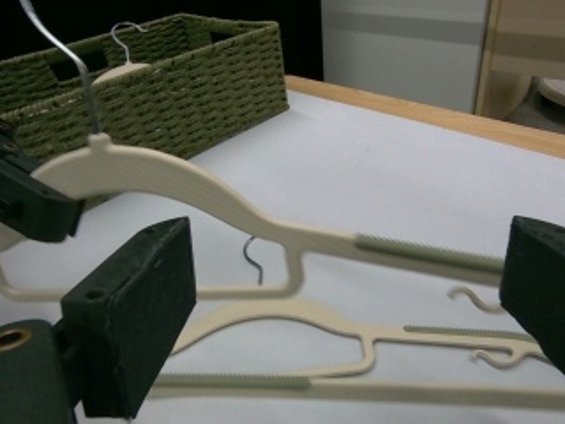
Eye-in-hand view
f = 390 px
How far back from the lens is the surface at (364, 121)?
20.2 inches

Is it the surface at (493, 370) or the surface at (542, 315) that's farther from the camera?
the surface at (493, 370)

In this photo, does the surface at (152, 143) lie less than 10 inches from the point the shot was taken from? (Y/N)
N

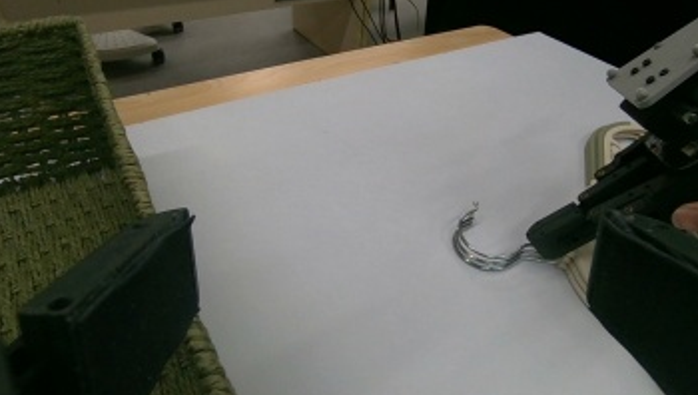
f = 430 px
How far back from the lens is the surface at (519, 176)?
15.5 inches

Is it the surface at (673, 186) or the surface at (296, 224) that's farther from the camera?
the surface at (296, 224)

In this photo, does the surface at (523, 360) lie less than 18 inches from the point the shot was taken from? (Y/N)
Y

